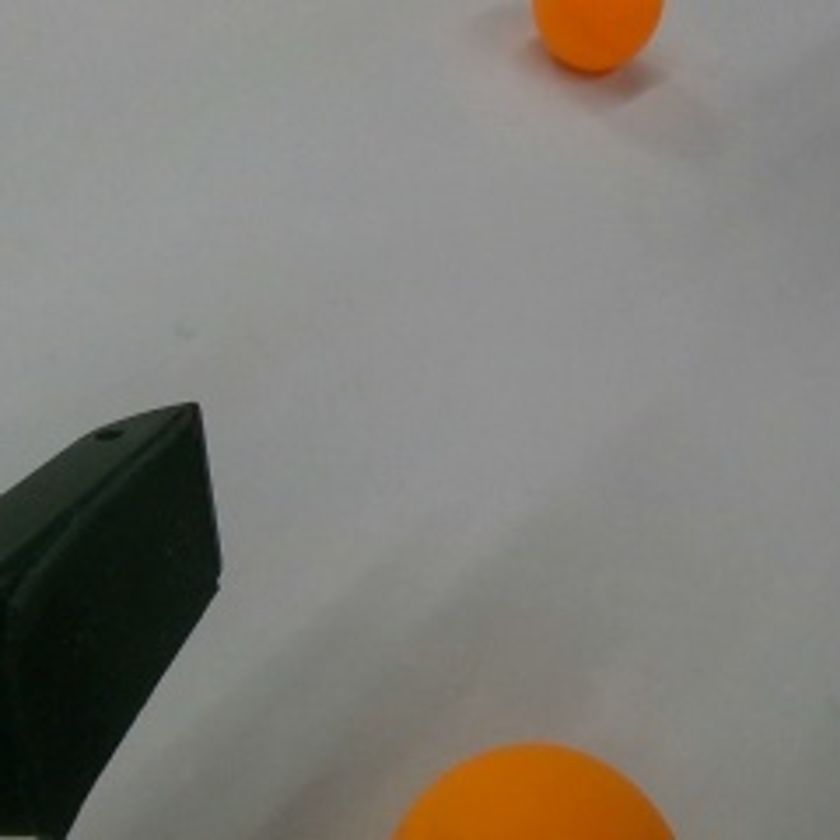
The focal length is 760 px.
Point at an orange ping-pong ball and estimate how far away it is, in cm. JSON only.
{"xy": [530, 792], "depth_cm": 8.9}
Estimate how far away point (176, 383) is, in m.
0.15
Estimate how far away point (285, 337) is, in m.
0.16
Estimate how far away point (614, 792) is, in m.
0.09
